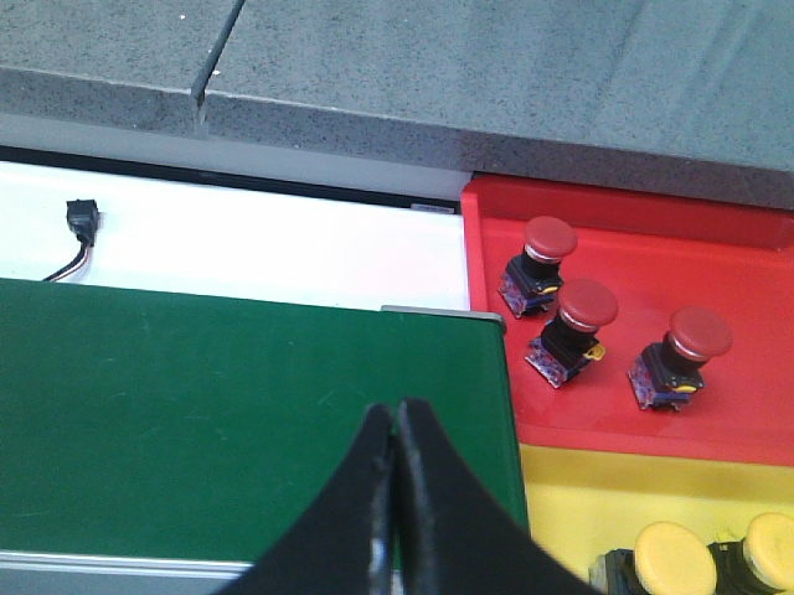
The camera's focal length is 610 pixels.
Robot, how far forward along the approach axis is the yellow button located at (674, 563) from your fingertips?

12.3cm.

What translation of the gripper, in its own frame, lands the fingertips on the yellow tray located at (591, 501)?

11.7cm to the right, 18.7cm down, 21.0cm forward.

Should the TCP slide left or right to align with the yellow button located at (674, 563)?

Right.

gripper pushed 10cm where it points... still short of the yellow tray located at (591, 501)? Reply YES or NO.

YES.

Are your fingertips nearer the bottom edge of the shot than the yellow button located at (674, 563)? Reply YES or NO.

NO.

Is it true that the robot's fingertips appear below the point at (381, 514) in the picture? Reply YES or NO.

NO.

